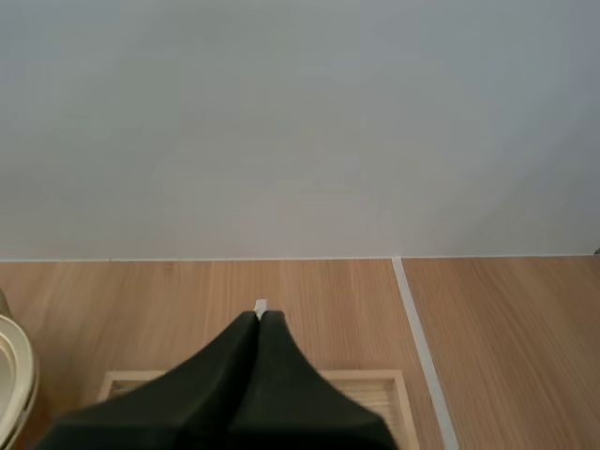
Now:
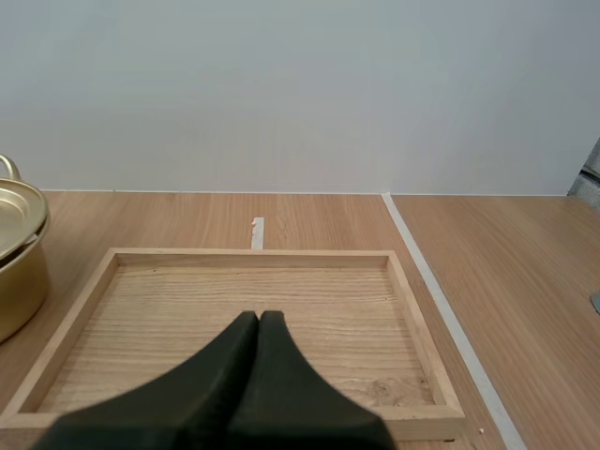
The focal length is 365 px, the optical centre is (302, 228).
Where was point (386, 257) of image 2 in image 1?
[392, 378]
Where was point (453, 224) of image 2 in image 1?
[466, 305]
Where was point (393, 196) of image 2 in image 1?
[404, 260]
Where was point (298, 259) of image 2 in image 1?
hidden
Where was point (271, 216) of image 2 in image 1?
[274, 296]
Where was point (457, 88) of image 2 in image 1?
[482, 167]
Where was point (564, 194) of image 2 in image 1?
[591, 253]
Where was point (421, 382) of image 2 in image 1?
out of view
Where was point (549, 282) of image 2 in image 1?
[563, 396]
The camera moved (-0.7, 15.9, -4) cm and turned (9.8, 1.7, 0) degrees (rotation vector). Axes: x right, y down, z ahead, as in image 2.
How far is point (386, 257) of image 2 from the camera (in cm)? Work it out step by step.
Match in image 1: (392, 378)
Lens distortion: small
Corrected for the turn = (392, 378) rotated by (-9.8, -1.7, 0) degrees = (388, 456)
Disparity in y = 456 − 257 = 199 px
Pixels from centre = 456 − 228 = 228 px
Depth = (focal length × move down − pixels from centre × move ahead) ÷ disparity = (365 × 15.9 − 228 × (-4)) ÷ 199 = (5803.5 − (-912)) ÷ 199 = 6715.5 ÷ 199 = 33.7 cm
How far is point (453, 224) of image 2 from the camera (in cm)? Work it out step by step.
Match in image 1: (466, 305)
Lens distortion: small
Corrected for the turn = (466, 305) rotated by (-9.8, -1.7, 0) degrees = (461, 372)
Disparity in y = 372 − 224 = 148 px
Pixels from centre = 372 − 228 = 144 px
Depth = (focal length × move down − pixels from centre × move ahead) ÷ disparity = (365 × 15.9 − 144 × (-4)) ÷ 148 = (5803.5 − (-576)) ÷ 148 = 6379.5 ÷ 148 = 43.1 cm
